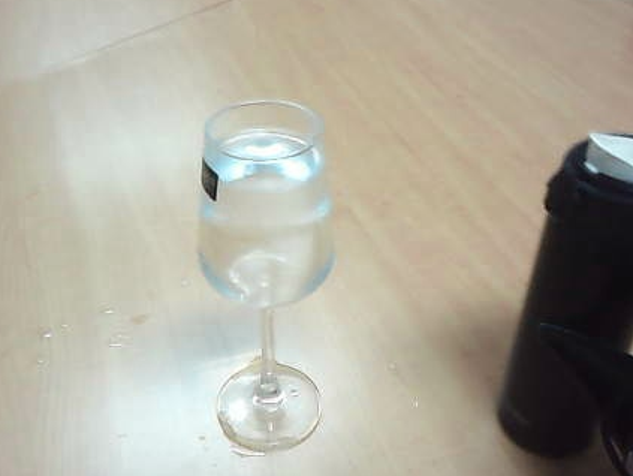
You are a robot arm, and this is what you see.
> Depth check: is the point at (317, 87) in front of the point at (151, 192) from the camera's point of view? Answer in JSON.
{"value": false}
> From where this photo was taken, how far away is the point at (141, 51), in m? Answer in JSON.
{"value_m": 0.907}
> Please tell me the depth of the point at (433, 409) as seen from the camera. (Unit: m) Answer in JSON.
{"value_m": 0.474}
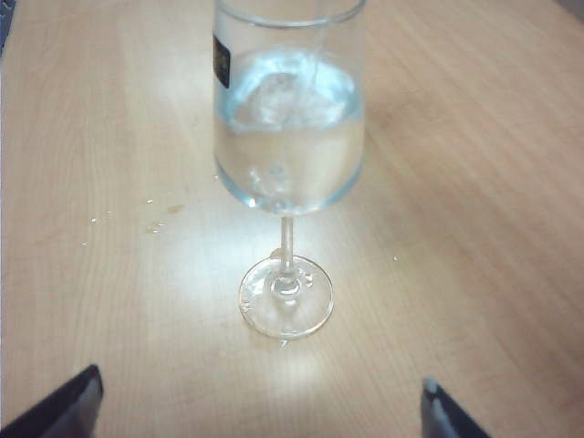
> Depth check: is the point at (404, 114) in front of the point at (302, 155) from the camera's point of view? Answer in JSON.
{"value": false}
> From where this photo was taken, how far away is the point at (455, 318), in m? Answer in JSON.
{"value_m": 0.314}
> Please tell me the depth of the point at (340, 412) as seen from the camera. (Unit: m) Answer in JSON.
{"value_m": 0.267}
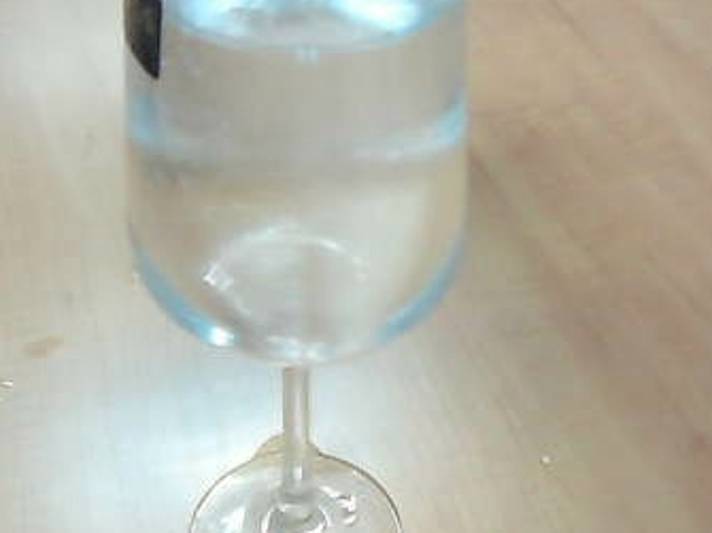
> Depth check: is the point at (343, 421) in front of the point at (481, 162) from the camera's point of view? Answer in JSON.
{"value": true}
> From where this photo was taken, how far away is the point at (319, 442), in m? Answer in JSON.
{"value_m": 0.351}
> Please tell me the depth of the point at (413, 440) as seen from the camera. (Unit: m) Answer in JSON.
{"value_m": 0.353}
